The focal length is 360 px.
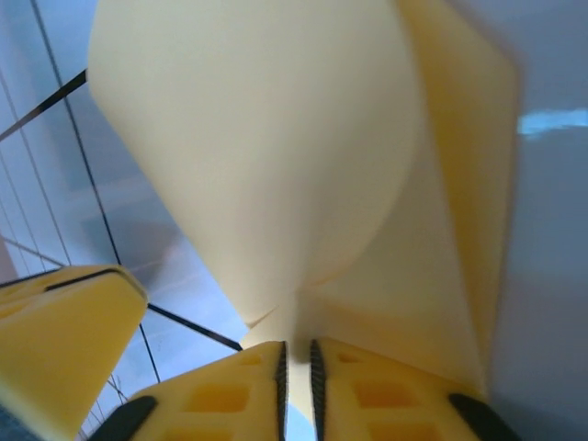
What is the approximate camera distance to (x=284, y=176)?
8.1 cm

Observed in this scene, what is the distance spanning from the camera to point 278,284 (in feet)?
0.313

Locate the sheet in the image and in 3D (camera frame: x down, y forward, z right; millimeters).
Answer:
(266, 137), at (-19, 81, -6)

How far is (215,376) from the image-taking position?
7.1 centimetres

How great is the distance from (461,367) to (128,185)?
0.421ft

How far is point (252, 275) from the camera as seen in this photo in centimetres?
10.3

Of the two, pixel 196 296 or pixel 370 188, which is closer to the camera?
pixel 370 188

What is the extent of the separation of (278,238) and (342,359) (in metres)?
0.031

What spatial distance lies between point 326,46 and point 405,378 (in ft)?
0.207

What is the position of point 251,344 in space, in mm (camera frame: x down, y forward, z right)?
(38, 115, -14)

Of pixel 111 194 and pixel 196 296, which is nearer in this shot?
pixel 196 296

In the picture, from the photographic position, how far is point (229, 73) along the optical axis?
0.272 feet

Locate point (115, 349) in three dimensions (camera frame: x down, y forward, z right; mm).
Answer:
(34, 97, -48)

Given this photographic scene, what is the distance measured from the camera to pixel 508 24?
46 mm

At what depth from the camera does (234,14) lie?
0.249 ft

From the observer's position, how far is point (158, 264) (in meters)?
0.145

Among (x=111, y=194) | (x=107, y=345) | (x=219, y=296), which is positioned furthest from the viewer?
(x=111, y=194)

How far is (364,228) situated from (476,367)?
3.2cm
